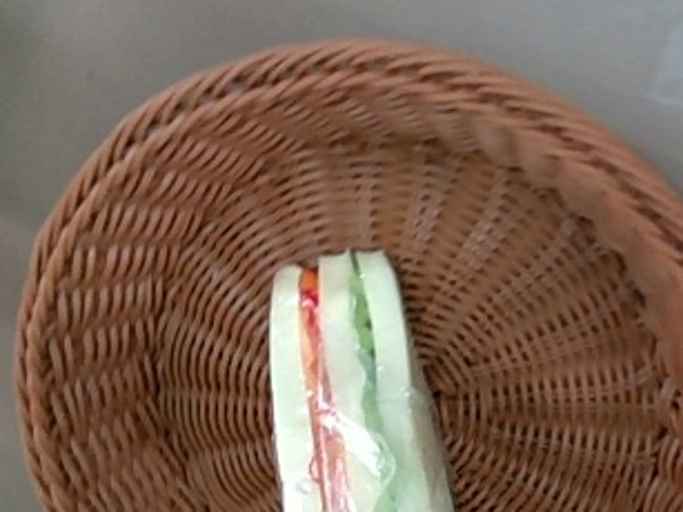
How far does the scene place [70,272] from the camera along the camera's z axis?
1.189 feet

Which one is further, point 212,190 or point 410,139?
point 212,190

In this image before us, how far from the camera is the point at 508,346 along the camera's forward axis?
34.8 centimetres

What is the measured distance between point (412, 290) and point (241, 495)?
128 millimetres

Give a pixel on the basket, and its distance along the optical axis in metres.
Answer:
(661, 339), 0.326 metres

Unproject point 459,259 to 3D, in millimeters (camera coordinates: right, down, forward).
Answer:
(48, 1, 347)

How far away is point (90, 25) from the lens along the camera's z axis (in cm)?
39.2

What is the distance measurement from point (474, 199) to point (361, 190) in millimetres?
47

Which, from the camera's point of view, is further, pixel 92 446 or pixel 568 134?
pixel 92 446

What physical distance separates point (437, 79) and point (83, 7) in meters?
0.180

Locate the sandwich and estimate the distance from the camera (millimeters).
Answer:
(357,473), 295 millimeters

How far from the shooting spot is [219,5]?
1.215 feet

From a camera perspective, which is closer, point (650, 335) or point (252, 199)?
point (650, 335)

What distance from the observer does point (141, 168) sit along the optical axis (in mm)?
342

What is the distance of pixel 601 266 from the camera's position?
1.087 feet

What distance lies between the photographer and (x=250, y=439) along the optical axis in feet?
1.284

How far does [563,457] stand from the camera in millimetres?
353

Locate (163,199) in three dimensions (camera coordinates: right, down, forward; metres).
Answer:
(-0.069, -0.023, 0.360)

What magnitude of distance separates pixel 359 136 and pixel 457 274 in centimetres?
6.8
